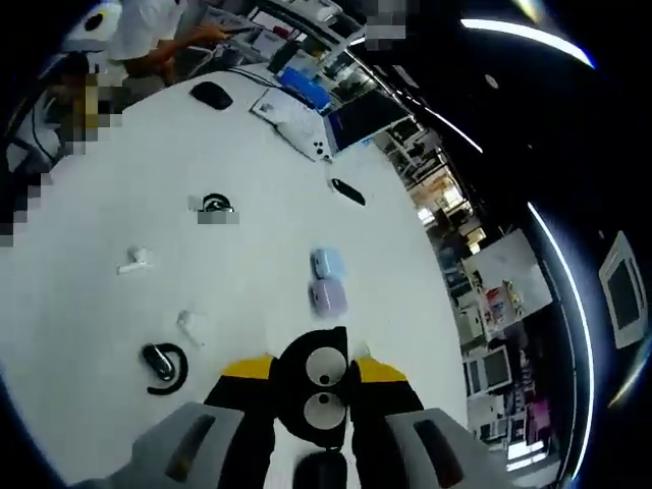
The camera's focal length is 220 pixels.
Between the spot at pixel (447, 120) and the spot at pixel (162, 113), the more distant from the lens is the spot at pixel (447, 120).
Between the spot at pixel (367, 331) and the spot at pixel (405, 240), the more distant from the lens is the spot at pixel (405, 240).
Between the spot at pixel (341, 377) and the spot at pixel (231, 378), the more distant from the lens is the spot at pixel (341, 377).
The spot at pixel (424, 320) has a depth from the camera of 503 mm.
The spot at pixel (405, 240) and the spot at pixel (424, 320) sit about 281 mm from each other.
